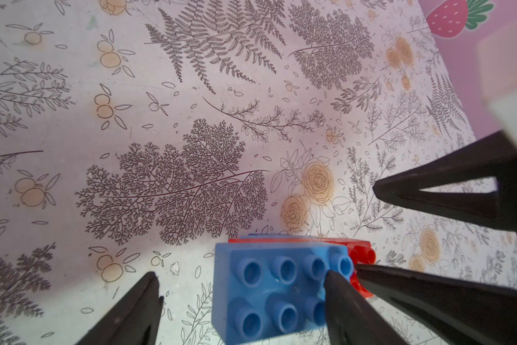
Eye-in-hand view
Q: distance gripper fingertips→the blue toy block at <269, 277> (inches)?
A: 0.5
